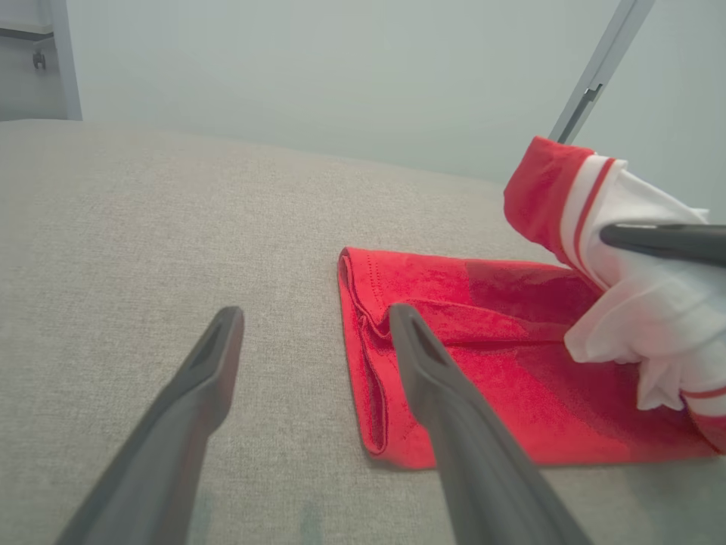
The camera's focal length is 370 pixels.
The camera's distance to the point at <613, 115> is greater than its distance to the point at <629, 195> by 630 millimeters.
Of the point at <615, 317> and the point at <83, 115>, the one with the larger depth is the point at <83, 115>.
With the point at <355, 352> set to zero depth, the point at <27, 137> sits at 105 millimeters.
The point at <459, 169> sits 834 millimeters from the camera.
